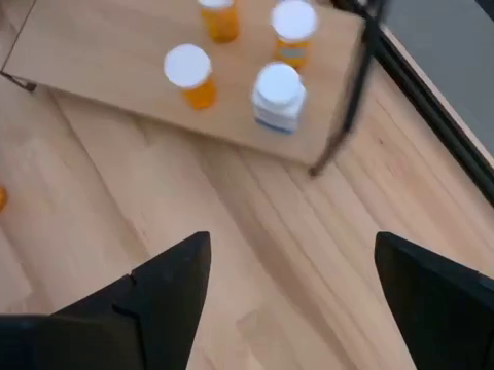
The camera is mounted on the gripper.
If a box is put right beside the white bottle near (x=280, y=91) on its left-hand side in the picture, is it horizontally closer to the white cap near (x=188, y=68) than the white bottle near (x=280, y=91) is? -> yes
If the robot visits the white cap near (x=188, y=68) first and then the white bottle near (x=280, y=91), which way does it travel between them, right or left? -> right
